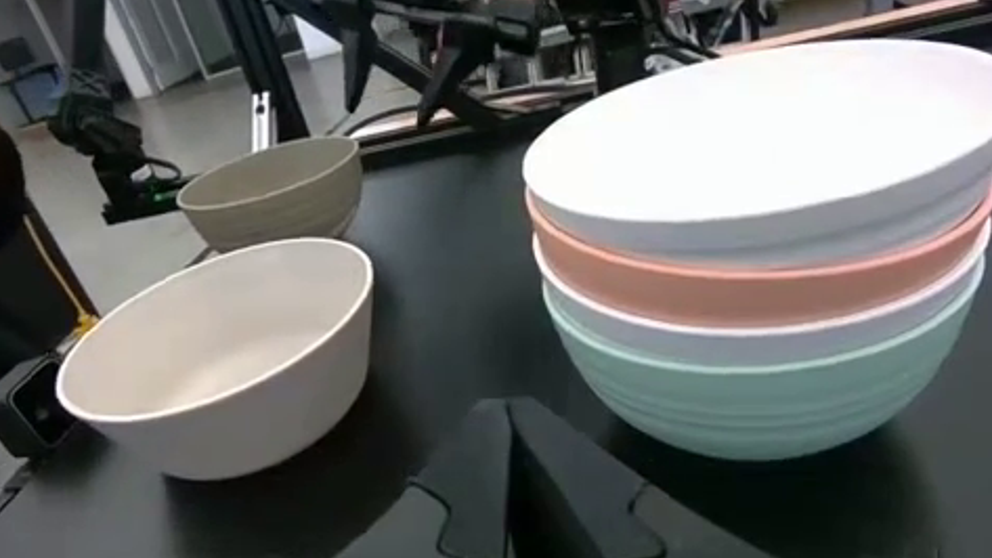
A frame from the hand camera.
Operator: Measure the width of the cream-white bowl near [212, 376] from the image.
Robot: about 0.134 metres
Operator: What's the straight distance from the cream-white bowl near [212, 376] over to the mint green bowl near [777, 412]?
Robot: about 0.321 metres
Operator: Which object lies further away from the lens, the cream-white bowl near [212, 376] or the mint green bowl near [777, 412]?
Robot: the cream-white bowl
